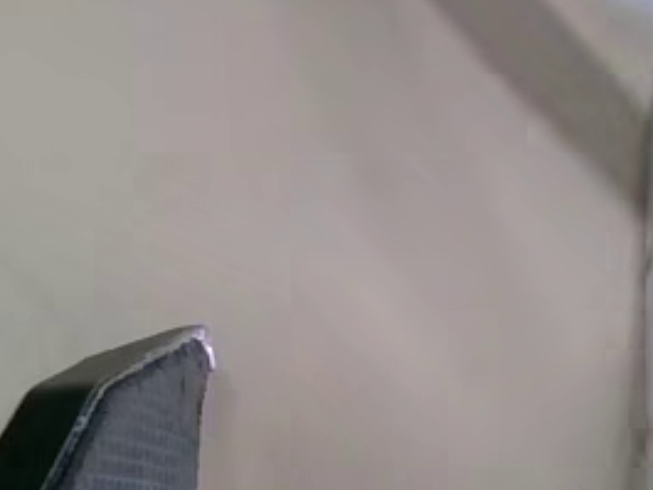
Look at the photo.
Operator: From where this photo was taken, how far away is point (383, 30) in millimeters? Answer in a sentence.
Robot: The camera is 170 mm from point (383, 30).
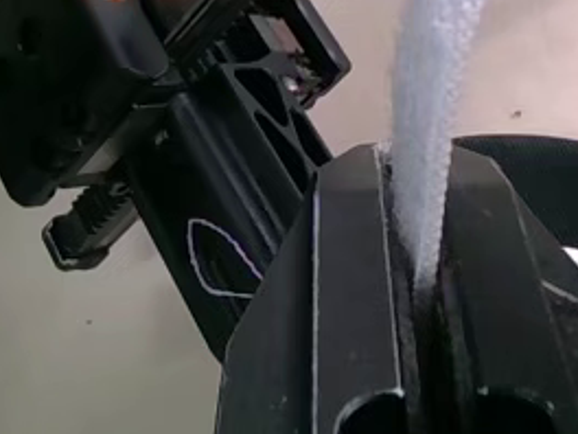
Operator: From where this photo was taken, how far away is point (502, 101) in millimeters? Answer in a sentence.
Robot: The camera is 206 mm from point (502, 101).
